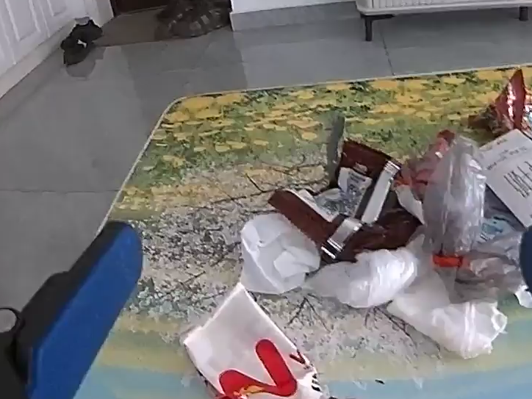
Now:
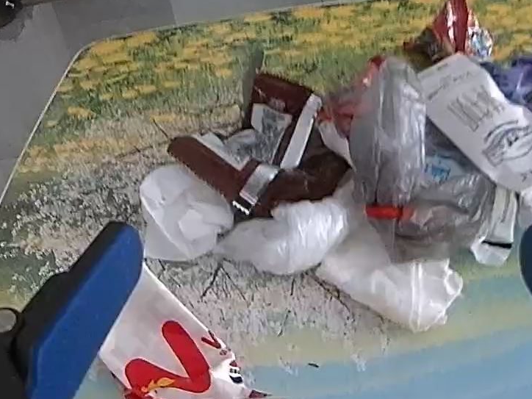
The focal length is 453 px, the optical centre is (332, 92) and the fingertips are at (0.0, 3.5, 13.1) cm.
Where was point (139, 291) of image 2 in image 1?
[240, 314]
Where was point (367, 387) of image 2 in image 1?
out of view
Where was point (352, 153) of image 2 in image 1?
[424, 212]
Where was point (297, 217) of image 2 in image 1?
[378, 262]
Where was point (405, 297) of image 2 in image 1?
[459, 331]
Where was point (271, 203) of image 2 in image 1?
[354, 250]
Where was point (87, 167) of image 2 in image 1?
[184, 209]
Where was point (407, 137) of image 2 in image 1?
[470, 201]
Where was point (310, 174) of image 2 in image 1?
[386, 228]
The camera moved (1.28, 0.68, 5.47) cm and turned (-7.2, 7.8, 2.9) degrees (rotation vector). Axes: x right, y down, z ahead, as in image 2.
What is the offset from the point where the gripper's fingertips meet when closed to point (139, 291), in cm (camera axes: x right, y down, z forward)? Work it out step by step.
In image 1: (240, 314)
Lens distortion: too large to triangulate
Estimated depth ≈ 18.8 cm
Right of the camera ≈ -9.2 cm
Down from the camera ≈ 9.6 cm
From the fingertips = (right, down, depth) − fingertips = (-9.2, 9.6, 18.8) − (0.0, 3.5, 13.1) = (-9.2, 6.1, 5.7) cm
Between the fingers? no
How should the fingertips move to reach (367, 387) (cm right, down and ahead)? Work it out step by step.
In image 1: out of view, so can't triangulate
Estimated depth ≈ 17.3 cm
Right of the camera ≈ 1.6 cm
Down from the camera ≈ 13.4 cm
From the fingertips = (right, down, depth) − fingertips = (1.6, 13.4, 17.3) − (0.0, 3.5, 13.1) = (1.6, 9.9, 4.2) cm
Between the fingers? no
